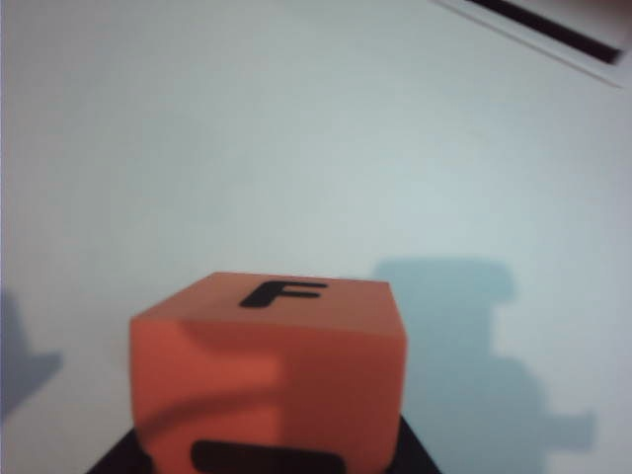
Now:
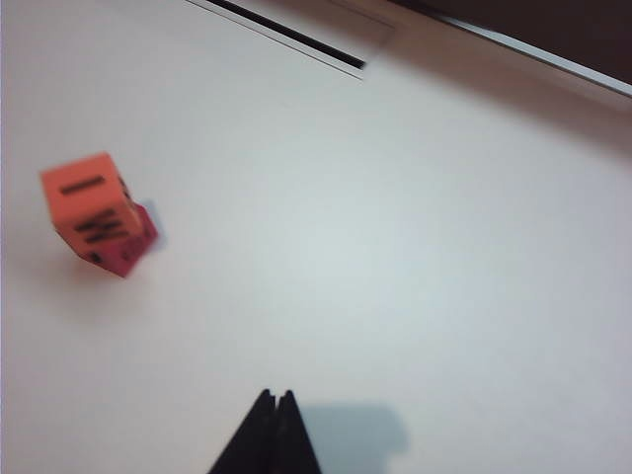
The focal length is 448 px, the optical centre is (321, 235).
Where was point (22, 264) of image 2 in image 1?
[110, 384]
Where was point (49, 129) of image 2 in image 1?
[143, 172]
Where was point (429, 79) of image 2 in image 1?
out of view
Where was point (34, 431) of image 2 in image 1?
out of view
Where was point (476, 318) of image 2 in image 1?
out of view
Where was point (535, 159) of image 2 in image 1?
out of view
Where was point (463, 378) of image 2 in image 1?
out of view
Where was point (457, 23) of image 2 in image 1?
out of view
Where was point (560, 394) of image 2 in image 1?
out of view
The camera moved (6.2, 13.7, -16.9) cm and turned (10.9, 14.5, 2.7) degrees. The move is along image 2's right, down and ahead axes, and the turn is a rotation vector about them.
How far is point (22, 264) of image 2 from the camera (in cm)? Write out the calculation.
Same point in image 1: (110, 384)
Lens distortion: small
Corrected for the turn = (110, 384) rotated by (-10.9, -14.5, -2.7) degrees = (-72, 543)
Shift in y = 543 − 264 = 279 px
Pixels from centre = 543 − 235 = 308 px
Depth = (focal length × move down − pixels from centre × move ahead) ÷ shift = (448 × 13.7 − 308 × (-16.9)) ÷ 279 = (6137.6 − (-5205.2)) ÷ 279 = 11342.8 ÷ 279 = 40.7 cm
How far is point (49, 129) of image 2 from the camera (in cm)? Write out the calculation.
Same point in image 1: (143, 172)
Lens distortion: small
Corrected for the turn = (143, 172) rotated by (-10.9, -14.5, -2.7) degrees = (-6, 268)
Shift in y = 268 − 129 = 139 px
Pixels from centre = 268 − 235 = 33 px
Depth = (focal length × move down − pixels from centre × move ahead) ÷ shift = (448 × 13.7 − 33 × (-16.9)) ÷ 139 = (6137.6 − (-557.7)) ÷ 139 = 6695.3 ÷ 139 = 48.2 cm
